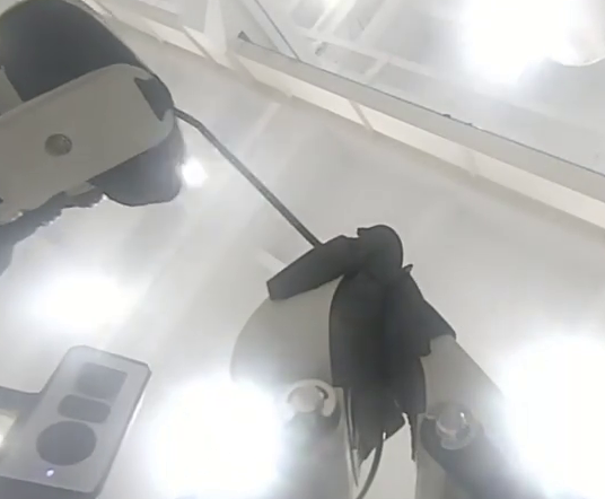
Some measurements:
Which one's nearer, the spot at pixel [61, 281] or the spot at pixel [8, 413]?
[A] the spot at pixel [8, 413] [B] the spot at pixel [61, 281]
[A] the spot at pixel [8, 413]
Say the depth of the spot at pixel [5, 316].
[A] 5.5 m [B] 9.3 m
[A] 5.5 m
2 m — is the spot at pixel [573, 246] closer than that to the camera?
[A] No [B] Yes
[A] No
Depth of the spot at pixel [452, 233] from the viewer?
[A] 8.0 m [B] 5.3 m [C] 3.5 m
[B] 5.3 m
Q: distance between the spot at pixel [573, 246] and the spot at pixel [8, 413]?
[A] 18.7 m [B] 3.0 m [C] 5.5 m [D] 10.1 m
[C] 5.5 m
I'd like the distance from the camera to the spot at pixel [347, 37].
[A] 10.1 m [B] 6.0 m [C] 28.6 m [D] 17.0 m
[B] 6.0 m
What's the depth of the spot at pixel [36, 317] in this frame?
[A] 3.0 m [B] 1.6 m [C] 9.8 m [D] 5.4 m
[D] 5.4 m
